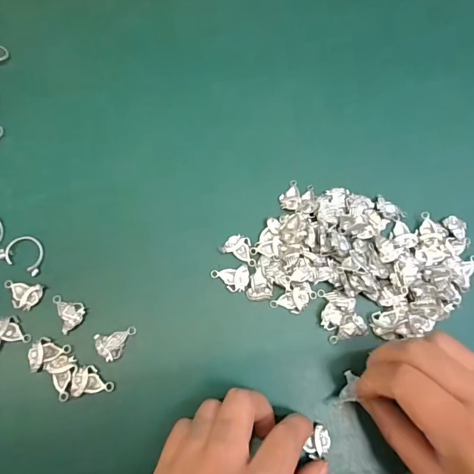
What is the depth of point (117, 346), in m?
0.227
